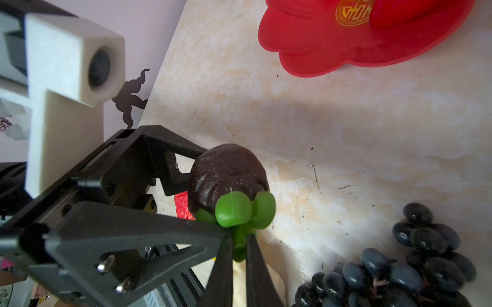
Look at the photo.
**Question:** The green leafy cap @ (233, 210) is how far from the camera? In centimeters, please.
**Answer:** Looks like 9.4 centimeters.

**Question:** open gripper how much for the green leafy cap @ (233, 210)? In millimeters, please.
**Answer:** Close to 21 millimeters.

